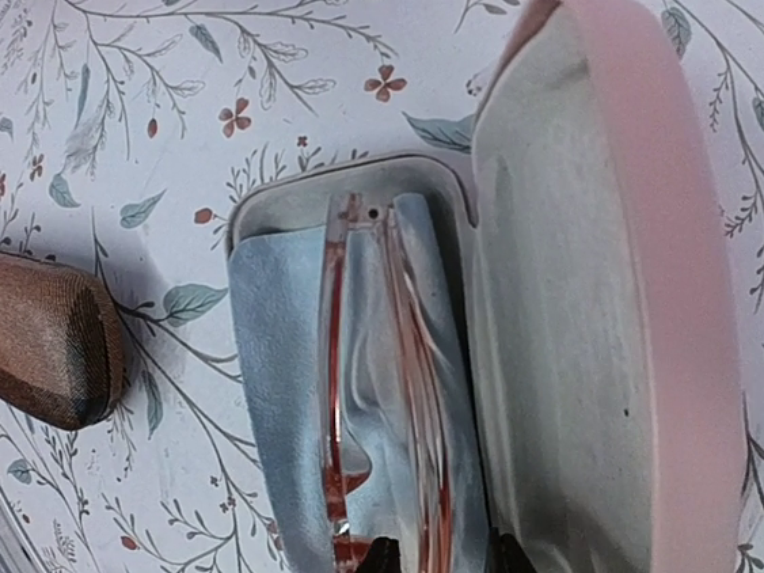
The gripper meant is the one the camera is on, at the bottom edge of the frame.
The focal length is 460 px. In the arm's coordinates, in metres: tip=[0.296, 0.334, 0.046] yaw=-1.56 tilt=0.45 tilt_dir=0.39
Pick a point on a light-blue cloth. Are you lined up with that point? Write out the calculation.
Light-blue cloth: at (276, 269)
Going straight down, the gripper lands at: (451, 530)
Gap right in the picture ~ -0.049 m
Gap up in the picture ~ 0.067 m
Picture right, in the arm's axes = (cos(yaw), sin(yaw)) = (cos(-1.56), sin(-1.56)) = (0.011, -1.000)
Picture up, in the arm's axes = (-sin(yaw), cos(yaw)) = (1.000, 0.011)
Move = gap right * picture right + gap up * picture up = -0.049 * (0.011, -1.000) + 0.067 * (1.000, 0.011) = (0.066, 0.050) m
New position = tip + move = (0.296, 0.334) + (0.066, 0.050) = (0.362, 0.384) m
Distance to move = sqrt(0.066**2 + 0.050**2) = 0.083 m
Lined up (within 0.02 m)? 0.083 >= 0.02, so no
